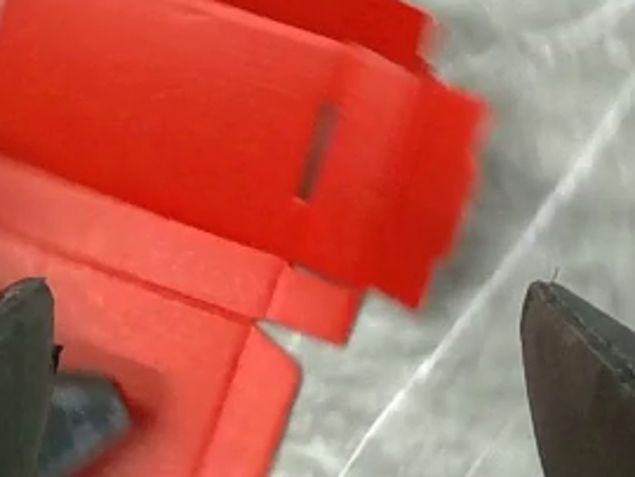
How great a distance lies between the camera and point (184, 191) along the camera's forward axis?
0.326 m

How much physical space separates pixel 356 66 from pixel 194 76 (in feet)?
0.187

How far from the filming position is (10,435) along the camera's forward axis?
13.0 cm

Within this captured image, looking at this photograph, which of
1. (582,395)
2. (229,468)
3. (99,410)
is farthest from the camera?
(229,468)

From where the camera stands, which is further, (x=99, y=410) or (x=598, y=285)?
(x=598, y=285)

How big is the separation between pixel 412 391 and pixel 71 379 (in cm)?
11.2

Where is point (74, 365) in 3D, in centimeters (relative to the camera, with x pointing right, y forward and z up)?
(-8.4, 32.2, -4.4)

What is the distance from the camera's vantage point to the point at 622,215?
32.4 cm

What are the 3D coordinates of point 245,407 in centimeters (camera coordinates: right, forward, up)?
(-2.4, 31.8, -5.7)

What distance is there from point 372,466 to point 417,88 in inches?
5.02

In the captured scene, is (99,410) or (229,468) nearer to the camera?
(99,410)

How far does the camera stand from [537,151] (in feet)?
1.078

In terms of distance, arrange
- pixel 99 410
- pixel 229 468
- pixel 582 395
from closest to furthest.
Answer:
pixel 582 395 → pixel 99 410 → pixel 229 468

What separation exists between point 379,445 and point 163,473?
7.3 centimetres

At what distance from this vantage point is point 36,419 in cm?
14.1

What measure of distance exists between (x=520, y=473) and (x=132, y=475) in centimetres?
13.0

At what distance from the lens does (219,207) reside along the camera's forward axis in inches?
12.79

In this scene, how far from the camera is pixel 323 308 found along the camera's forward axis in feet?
1.056

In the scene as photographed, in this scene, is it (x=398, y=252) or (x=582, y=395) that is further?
(x=398, y=252)

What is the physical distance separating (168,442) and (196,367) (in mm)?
27

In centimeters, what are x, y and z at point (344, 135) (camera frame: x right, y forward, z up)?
(0.9, 31.5, 3.5)

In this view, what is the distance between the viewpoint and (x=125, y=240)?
328 mm

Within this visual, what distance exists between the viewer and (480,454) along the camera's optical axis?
0.313 m
